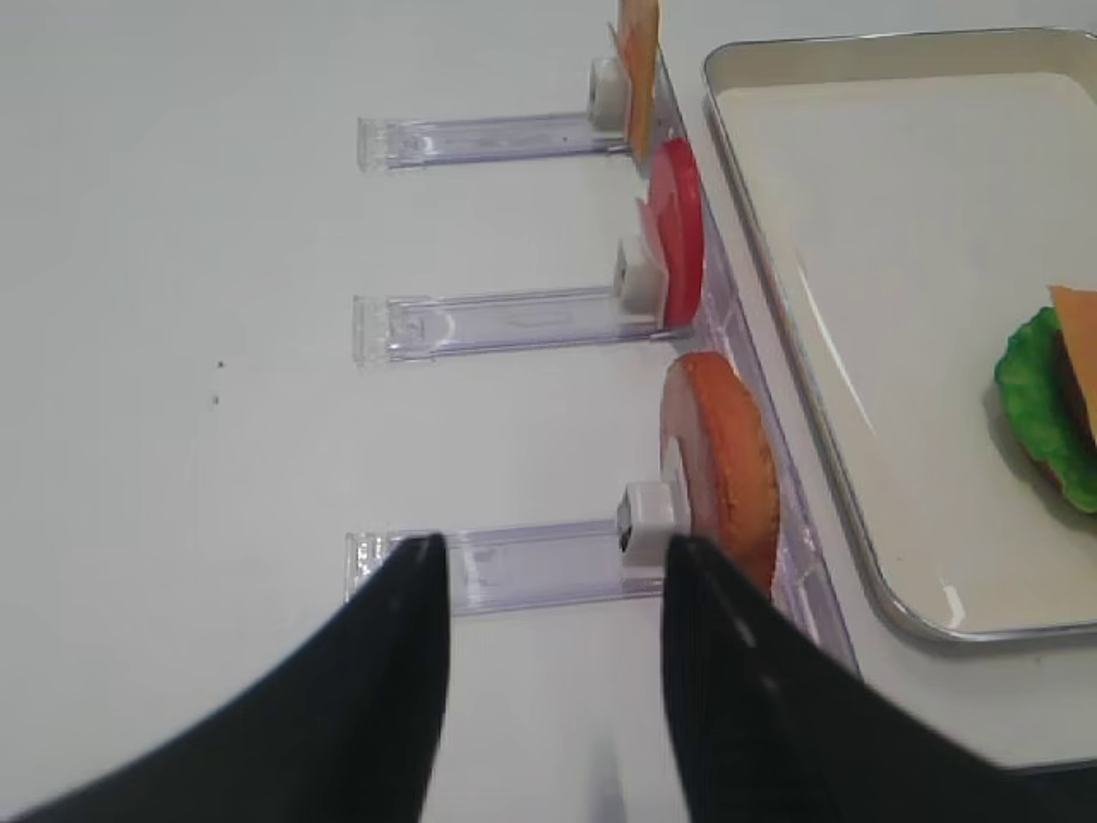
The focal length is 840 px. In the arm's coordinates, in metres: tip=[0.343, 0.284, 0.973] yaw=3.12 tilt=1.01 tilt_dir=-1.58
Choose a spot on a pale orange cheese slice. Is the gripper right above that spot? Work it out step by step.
Pale orange cheese slice: pixel (1072, 307)
Where the gripper would land: (569, 815)
Error right in the image ≈ 0.213 m
Error up in the image ≈ 0.179 m
Image right, in the arm's axes = (cos(yaw), sin(yaw)) = (cos(3.12), sin(3.12)) = (-1.000, 0.022)
Image up, in the arm's axes = (-sin(yaw), cos(yaw)) = (-0.022, -1.000)
Move = error right × image right + error up × image up = 0.213 × (-1.000, 0.022) + 0.179 × (-0.022, -1.000) = (-0.217, -0.174) m
New position = tip + move = (0.343, 0.284) + (-0.217, -0.174) = (0.126, 0.110) m
Distance to move = √((-0.217)² + (-0.174)²) = 0.278 m
Lined up (within 0.02 m)? 0.278 ≥ 0.02, so no
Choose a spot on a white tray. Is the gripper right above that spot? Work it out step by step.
White tray: pixel (912, 170)
Where the gripper would land: (569, 815)
Error right in the image ≈ 0.200 m
Error up in the image ≈ 0.319 m
Image right, in the arm's axes = (cos(yaw), sin(yaw)) = (cos(3.12), sin(3.12)) = (-1.000, 0.022)
Image up, in the arm's axes = (-sin(yaw), cos(yaw)) = (-0.022, -1.000)
Move = error right × image right + error up × image up = 0.200 × (-1.000, 0.022) + 0.319 × (-0.022, -1.000) = (-0.207, -0.315) m
New position = tip + move = (0.343, 0.284) + (-0.207, -0.315) = (0.136, -0.031) m
Distance to move = √((-0.207)² + (-0.315)²) = 0.377 m
Lined up (within 0.02 m)? 0.377 ≥ 0.02, so no
